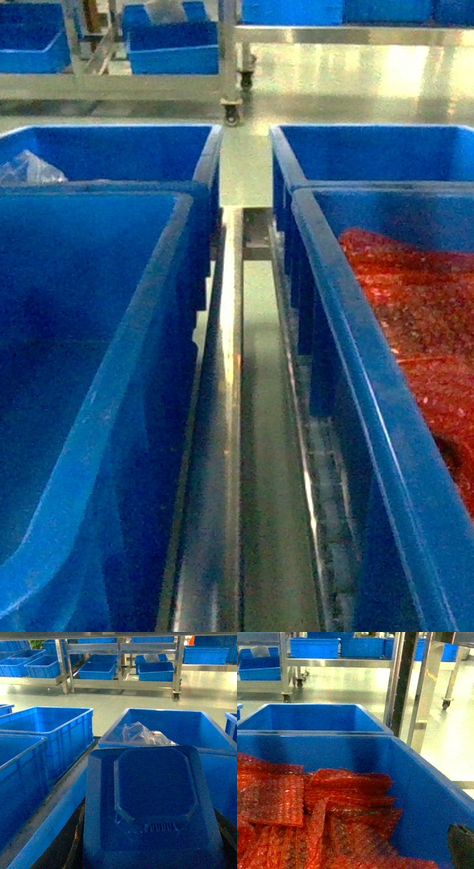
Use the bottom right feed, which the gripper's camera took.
Would the hand remain short of the red bubble wrap at (320, 831) following a 8cm forward move along its axis?
Answer: Yes
Lateral shift needed to align the end effector with the red bubble wrap at (320, 831)?
Answer: 0.9cm to the left
